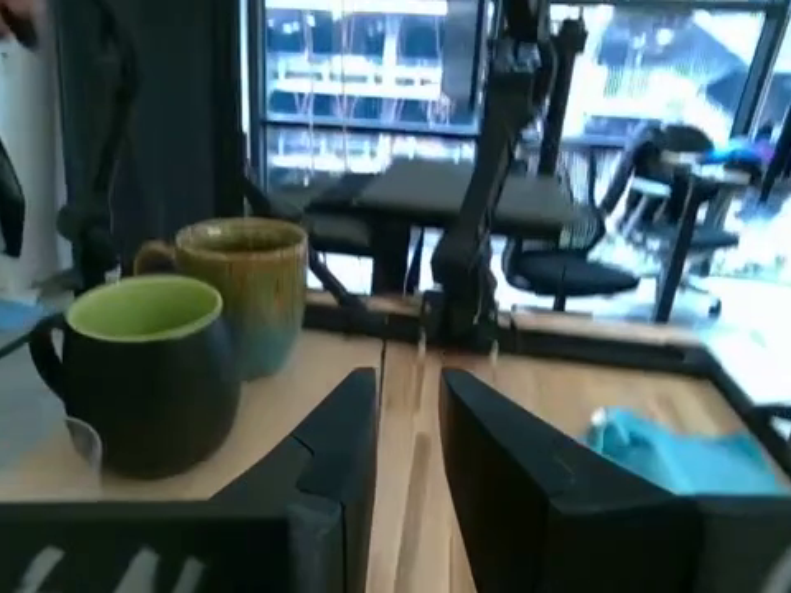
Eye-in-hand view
Q: What depth does the camera see the brown mug at (243, 282) at? Round it.
A: 38 cm
Q: lateral delta fingertips to the brown mug at (243, 282)
Round it.
A: 10 cm left
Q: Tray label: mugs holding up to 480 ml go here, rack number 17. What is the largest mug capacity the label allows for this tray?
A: The label allows mugs holding up to 480 ml.
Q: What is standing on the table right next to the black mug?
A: another mug, with a brownish glaze
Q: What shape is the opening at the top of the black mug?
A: round
Q: Tool tip moves 10 cm along its heading. Still short of the green mug at (147, 371) afterwards?
A: yes
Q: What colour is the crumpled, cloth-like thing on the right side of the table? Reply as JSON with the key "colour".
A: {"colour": "turquoise"}
